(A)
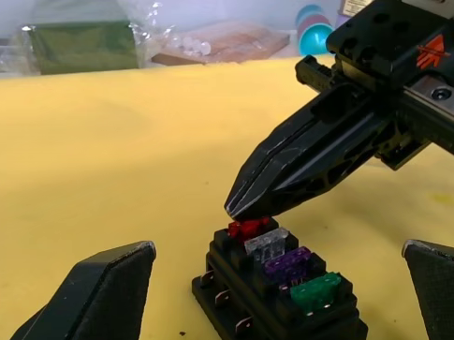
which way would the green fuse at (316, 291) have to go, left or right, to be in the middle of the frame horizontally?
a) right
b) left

b

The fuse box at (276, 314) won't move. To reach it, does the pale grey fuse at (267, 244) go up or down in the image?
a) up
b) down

b

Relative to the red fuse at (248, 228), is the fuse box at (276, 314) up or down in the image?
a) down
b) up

a

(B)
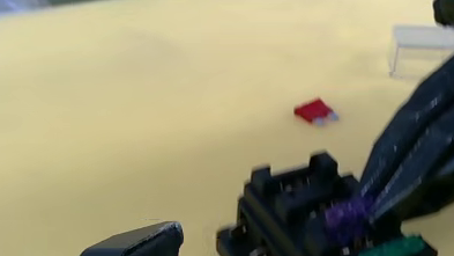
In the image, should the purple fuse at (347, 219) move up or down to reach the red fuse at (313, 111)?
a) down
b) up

b

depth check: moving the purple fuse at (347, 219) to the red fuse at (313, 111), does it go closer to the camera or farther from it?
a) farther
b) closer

a

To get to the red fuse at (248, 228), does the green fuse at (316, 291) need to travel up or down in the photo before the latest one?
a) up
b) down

a

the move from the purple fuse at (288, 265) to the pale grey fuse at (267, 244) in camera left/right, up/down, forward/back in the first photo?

0.3 inches to the left, 0.3 inches up, 0.3 inches forward

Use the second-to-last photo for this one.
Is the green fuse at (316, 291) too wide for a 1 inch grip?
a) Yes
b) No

b

